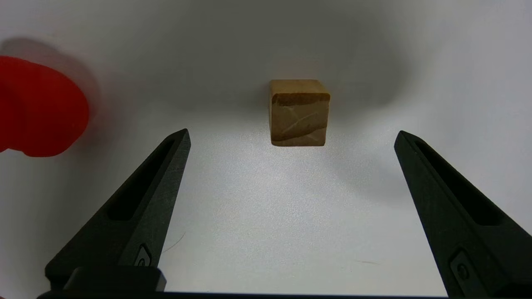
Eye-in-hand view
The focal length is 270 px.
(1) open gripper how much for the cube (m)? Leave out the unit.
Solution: 0.027
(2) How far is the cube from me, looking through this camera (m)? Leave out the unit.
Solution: 0.120
